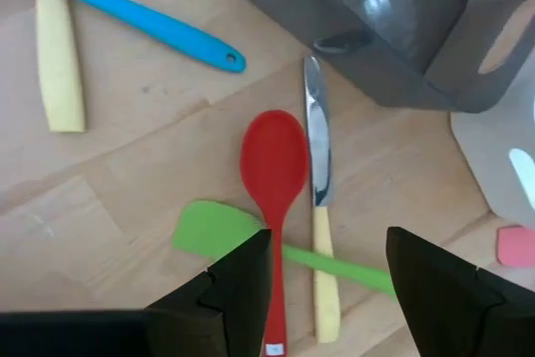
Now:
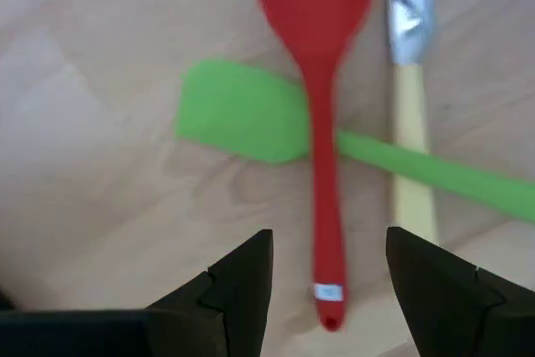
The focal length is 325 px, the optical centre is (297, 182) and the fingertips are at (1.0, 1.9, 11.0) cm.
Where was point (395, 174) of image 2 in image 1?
[315, 270]
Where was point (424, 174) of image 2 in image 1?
[332, 268]
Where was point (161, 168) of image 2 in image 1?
[157, 269]
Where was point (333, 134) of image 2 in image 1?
[281, 246]
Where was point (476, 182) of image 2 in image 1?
[358, 273]
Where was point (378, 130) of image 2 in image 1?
[305, 245]
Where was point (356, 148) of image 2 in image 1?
[293, 255]
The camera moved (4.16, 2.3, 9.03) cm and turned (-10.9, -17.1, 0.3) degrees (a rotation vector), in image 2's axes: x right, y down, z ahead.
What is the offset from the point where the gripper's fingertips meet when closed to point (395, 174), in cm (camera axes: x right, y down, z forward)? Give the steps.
In image 1: (315, 270)
Lens distortion: small
Corrected for the turn = (315, 270) rotated by (10.9, 17.1, -0.3) degrees = (415, 209)
Parallax in y = 209 - 174 = 35 px
Pixels from centre = 209 - 182 = 27 px
Depth = (focal length * move down - pixels from centre * move ahead) / parallax = (325 * 2.3 - 27 * 9.03) / 35 = (747.5 - 243.81) / 35 = 503.69 / 35 = 14.4 cm
Right of the camera = (x - centre x) * depth / focal length = (395 - 297) * 14.4 / 325 = 4.3 cm
Down from the camera = (y - centre y) * depth / focal length = (174 - 182) * 14.4 / 325 = -0.4 cm
From the fingertips = (right, down, depth) - fingertips = (4.3, -0.4, 14.4) - (1.0, 1.9, 11.0) = (3.3, -2.3, 3.4) cm
Would closing now pinch that exact spot? no
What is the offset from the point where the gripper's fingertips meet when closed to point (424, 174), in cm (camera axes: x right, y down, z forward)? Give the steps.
In image 1: (332, 268)
Lens distortion: small
Corrected for the turn = (332, 268) rotated by (10.9, 17.1, -0.3) degrees = (434, 208)
Parallax in y = 208 - 174 = 34 px
Pixels from centre = 208 - 182 = 26 px
Depth = (focal length * move down - pixels from centre * move ahead) / parallax = (325 * 2.3 - 26 * 9.03) / 34 = (747.5 - 234.78) / 34 = 512.72 / 34 = 15.1 cm
Right of the camera = (x - centre x) * depth / focal length = (424 - 297) * 15.1 / 325 = 5.9 cm
Down from the camera = (y - centre y) * depth / focal length = (174 - 182) * 15.1 / 325 = -0.4 cm
From the fingertips = (right, down, depth) - fingertips = (5.9, -0.4, 15.1) - (1.0, 1.9, 11.0) = (4.9, -2.3, 4.1) cm
Would closing now pinch that exact spot? no
